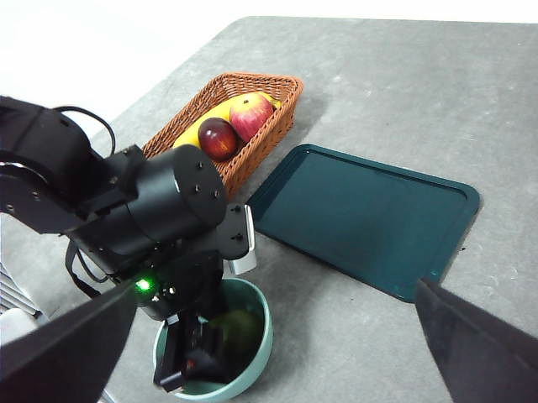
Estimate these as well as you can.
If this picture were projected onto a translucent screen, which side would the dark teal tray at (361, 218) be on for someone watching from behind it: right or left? left
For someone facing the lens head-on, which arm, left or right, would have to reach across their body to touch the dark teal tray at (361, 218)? right
